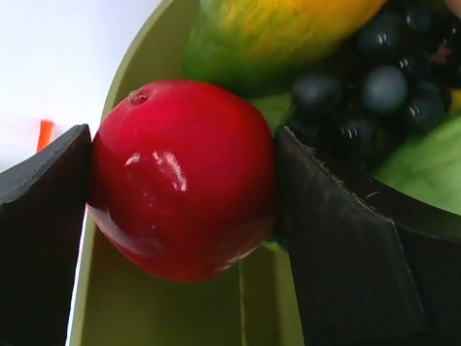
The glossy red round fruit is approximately 6 centimetres in width.
